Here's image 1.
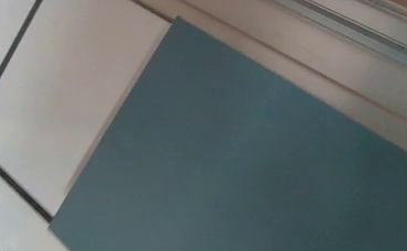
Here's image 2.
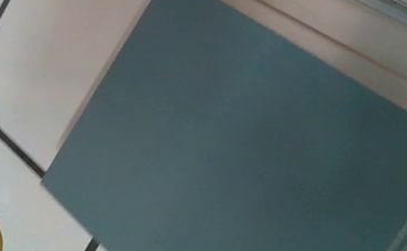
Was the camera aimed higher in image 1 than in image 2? yes
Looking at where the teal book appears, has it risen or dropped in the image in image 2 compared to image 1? risen
